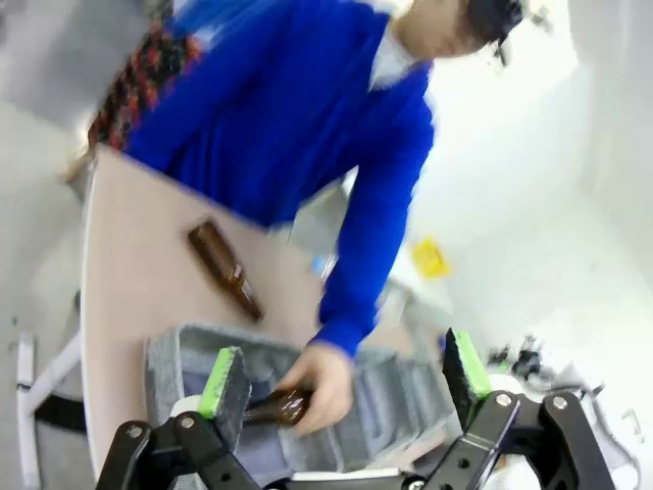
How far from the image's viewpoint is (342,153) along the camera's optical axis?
28.58 inches

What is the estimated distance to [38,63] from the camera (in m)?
1.20

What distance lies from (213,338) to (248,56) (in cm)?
46.3

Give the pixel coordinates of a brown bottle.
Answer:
(277,407)

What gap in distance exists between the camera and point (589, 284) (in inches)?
117.54

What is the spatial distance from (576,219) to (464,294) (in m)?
1.44

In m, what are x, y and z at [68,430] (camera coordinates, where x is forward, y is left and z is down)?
(0.852, 0.805, 0.559)

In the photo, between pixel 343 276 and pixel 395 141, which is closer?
pixel 343 276

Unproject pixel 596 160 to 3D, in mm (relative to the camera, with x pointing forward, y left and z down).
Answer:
(2637, -2428, -811)

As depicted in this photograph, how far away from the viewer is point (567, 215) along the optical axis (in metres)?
3.24

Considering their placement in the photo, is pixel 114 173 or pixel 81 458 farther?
pixel 81 458

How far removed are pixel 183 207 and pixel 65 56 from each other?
1.58m

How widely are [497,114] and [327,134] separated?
1910 mm

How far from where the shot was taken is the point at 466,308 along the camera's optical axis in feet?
11.78

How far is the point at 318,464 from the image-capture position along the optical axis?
526mm

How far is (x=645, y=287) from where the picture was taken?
2.63 m

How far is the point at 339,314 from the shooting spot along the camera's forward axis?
1.827 feet

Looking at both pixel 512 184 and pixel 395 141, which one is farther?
pixel 512 184
